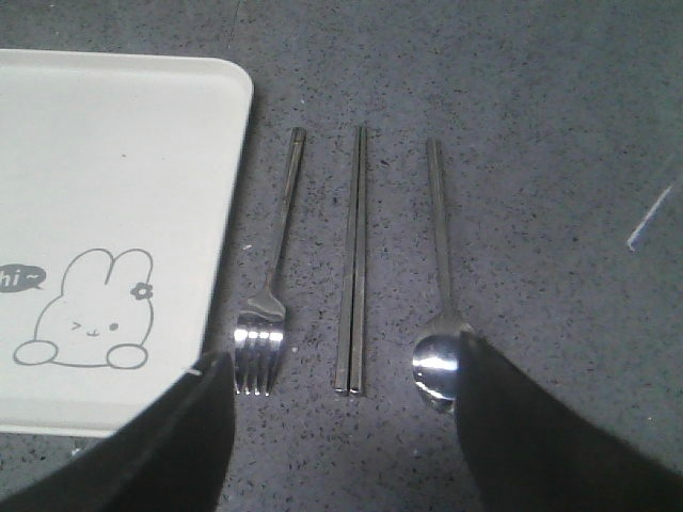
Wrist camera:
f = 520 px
Relative to the gripper, how far over to the left or right is the spoon? Answer in cm. Round it.
Answer: 5 cm right.
Robot, how far are your fingertips from the slim metal utensil handle located at <434, 157>? Answer in cm. Round it.
Answer: Around 25 cm.
Is the fork located on the left relative to the gripper in this image?
Answer: Yep.
Can you tell how far the spoon is from the camera? Answer in cm. Round it.
Answer: Around 27 cm.
Going 40 cm along the direction the fingers point: short of the fork still?
Answer: Nope.
